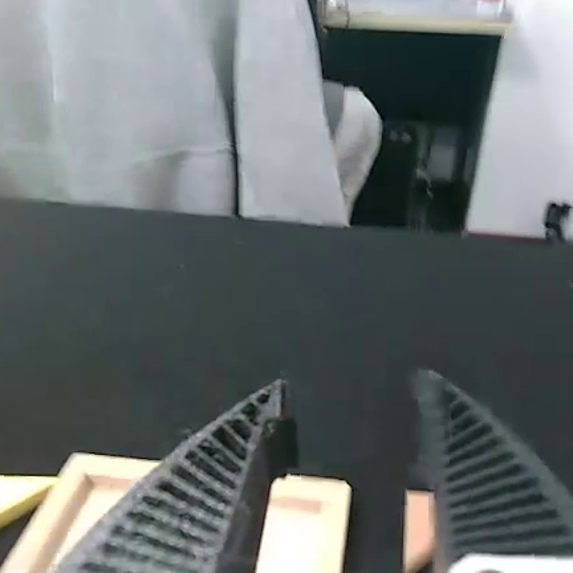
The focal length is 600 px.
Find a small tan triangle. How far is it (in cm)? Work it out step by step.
Location: (417, 531)
Edges: (418, 571), (420, 491)
Apparent size = sqrt((420 - 418)^2 + (571 - 491)^2) = 80 px
Physical size ≈ 3.3 cm
Distance from the camera = focal length * physical size / apparent size = 600 * 3.3 / 80 = 24.8 cm
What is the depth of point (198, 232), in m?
0.46
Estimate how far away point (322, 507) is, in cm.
24.9
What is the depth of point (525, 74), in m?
1.16
